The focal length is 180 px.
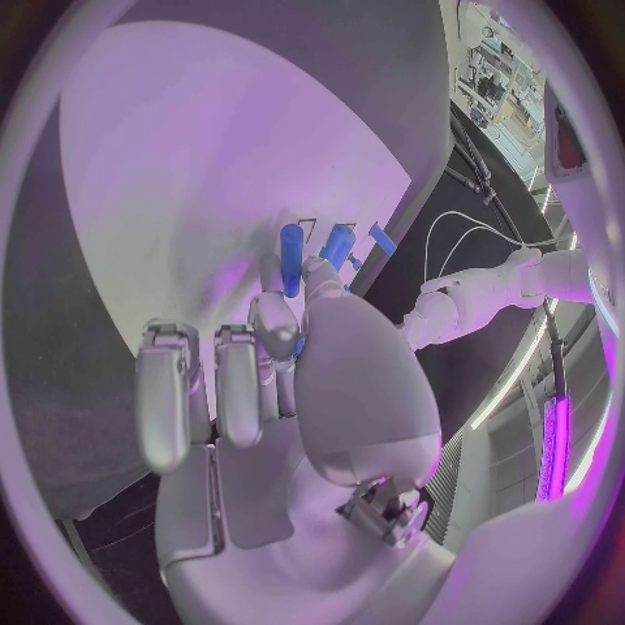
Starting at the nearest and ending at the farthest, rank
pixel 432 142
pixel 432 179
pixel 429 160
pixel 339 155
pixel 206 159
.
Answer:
pixel 206 159
pixel 339 155
pixel 432 142
pixel 429 160
pixel 432 179

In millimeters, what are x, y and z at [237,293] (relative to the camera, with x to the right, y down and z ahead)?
(-52, -11, 128)

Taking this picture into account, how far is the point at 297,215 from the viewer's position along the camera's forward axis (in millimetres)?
120

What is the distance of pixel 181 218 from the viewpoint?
6.3 cm

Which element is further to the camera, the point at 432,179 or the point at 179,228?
the point at 432,179

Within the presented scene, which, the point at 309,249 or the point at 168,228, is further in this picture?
the point at 309,249

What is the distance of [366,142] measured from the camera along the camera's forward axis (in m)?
0.115

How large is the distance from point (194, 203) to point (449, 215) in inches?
30.50

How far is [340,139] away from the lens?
0.097 metres

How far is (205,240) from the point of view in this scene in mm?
80

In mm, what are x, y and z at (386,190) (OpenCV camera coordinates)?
(105, -128, 198)

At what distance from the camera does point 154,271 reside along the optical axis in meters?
0.066

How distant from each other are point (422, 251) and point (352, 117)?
66.2cm

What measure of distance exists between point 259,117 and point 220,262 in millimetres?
67

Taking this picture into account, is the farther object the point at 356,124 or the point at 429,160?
the point at 429,160

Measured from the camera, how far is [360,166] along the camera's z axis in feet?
0.424

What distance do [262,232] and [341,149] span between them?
0.075 m

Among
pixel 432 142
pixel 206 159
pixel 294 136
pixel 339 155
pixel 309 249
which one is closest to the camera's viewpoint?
pixel 206 159

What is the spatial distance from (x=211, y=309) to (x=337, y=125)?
0.132 meters

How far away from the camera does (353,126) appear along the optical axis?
0.095m

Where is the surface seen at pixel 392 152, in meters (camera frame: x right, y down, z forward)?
(0.096, -0.141, 0.152)

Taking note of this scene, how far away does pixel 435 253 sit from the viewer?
1.849 feet

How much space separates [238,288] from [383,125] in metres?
0.167
